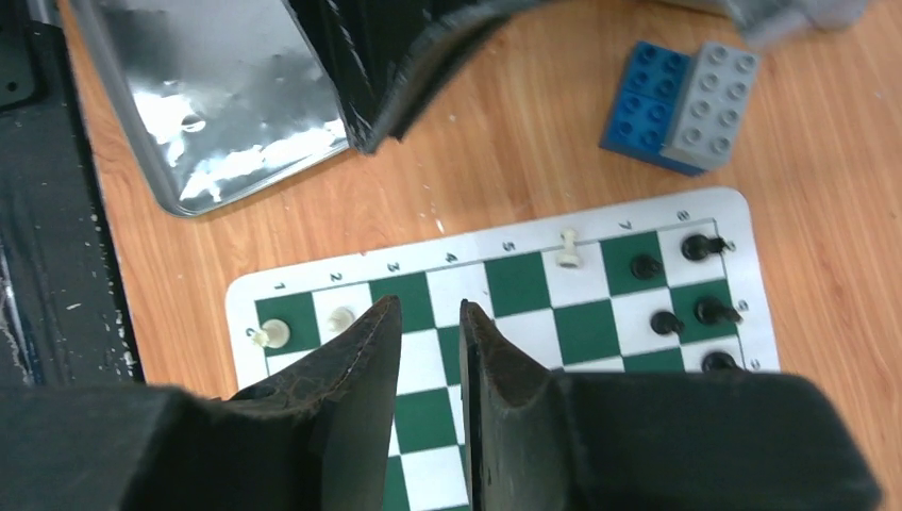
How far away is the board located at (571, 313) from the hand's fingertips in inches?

Distance is 6.4 in.

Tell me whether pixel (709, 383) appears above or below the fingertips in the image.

In the image, pixel (709, 383) is below the fingertips.

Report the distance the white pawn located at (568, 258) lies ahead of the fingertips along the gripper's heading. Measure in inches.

Roughly 3.9 in ahead of the tips.

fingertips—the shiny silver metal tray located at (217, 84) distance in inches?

About 9.6 in.

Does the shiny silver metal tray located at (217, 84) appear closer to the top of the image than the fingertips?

Yes.

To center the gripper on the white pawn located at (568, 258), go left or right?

Pretty sure it's right.

